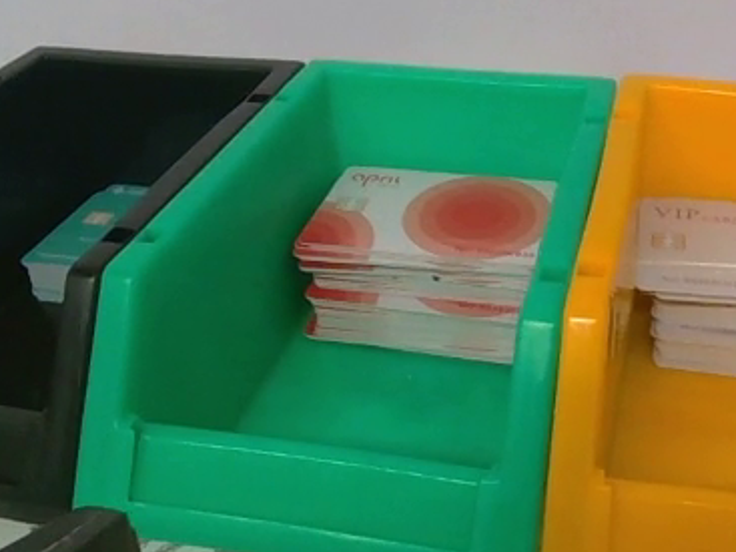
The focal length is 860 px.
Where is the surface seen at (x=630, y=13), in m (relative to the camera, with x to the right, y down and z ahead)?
(0.139, -0.139, 0.436)

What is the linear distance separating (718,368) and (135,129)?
0.831 feet

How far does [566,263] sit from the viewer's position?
21.6 centimetres

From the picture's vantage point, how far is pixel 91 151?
1.282ft

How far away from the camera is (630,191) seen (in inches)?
9.42

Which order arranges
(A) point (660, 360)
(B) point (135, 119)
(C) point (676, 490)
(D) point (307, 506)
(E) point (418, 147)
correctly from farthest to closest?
1. (B) point (135, 119)
2. (E) point (418, 147)
3. (A) point (660, 360)
4. (D) point (307, 506)
5. (C) point (676, 490)

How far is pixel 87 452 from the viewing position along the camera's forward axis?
0.236 metres

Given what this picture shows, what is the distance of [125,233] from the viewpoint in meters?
0.253

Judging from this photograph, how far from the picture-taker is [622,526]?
0.630ft

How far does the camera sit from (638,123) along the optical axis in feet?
0.892

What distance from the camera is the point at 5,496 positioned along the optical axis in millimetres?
246

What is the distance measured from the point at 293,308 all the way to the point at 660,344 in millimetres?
132

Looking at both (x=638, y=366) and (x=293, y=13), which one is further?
(x=293, y=13)

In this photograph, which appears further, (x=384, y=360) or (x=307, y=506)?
(x=384, y=360)

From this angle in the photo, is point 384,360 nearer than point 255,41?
Yes

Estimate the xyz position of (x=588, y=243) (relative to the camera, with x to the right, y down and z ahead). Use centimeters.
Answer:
(5.8, -0.8, 21.7)

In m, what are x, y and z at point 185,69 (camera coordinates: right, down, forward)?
(-0.069, -0.081, 0.353)

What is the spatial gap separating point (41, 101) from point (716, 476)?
295mm

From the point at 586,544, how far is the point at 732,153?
0.167 meters

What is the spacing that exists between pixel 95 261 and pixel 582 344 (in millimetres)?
132

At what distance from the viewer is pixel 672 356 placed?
0.280 meters

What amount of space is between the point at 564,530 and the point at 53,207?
0.270 metres

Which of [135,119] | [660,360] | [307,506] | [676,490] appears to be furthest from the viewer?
[135,119]
